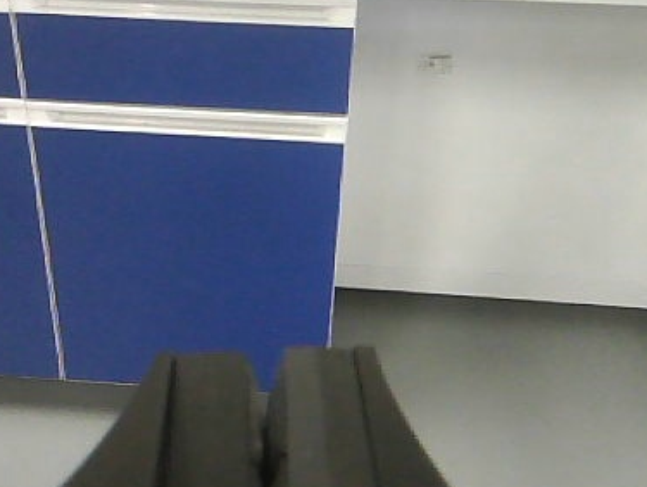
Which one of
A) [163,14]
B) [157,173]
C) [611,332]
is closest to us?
[163,14]

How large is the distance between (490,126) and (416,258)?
27.8 cm

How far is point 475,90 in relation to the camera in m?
1.331

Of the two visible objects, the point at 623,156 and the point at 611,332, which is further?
the point at 611,332

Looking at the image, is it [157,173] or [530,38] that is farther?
[530,38]

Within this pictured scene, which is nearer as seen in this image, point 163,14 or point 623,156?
point 163,14

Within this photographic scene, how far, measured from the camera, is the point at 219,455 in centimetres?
9.2

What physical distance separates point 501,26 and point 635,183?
0.356m

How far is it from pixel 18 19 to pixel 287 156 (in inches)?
13.83

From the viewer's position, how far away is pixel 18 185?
3.494 feet

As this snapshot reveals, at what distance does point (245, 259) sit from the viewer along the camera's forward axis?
1119mm

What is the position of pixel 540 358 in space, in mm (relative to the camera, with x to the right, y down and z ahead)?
(349, 184, 1416)

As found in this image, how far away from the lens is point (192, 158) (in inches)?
40.78

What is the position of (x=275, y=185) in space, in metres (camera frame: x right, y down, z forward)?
(-0.060, -0.072, 1.054)

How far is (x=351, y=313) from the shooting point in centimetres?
147.6

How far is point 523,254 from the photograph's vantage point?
1.499 meters

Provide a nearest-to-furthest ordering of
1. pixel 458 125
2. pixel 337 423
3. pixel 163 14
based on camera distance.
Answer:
pixel 337 423 → pixel 163 14 → pixel 458 125

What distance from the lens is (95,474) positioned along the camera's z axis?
0.270 ft

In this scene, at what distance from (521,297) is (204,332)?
630 mm

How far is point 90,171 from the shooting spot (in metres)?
1.051

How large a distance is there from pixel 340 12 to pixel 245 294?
1.348 feet

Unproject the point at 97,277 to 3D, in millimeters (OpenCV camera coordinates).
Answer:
(-308, 46, 1143)

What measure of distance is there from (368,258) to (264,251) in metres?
0.442
